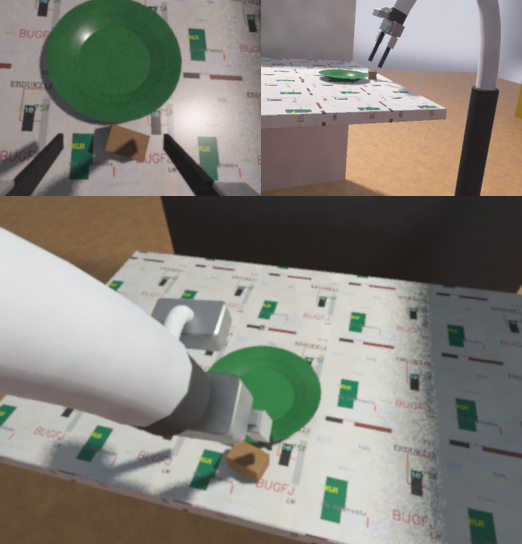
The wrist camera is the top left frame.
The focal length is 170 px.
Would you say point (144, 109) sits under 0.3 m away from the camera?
yes

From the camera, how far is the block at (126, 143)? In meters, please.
approx. 0.184 m

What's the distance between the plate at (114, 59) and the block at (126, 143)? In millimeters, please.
approx. 113 mm

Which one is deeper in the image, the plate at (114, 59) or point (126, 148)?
the plate at (114, 59)

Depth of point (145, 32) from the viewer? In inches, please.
approx. 9.6 in

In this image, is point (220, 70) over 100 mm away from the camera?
yes

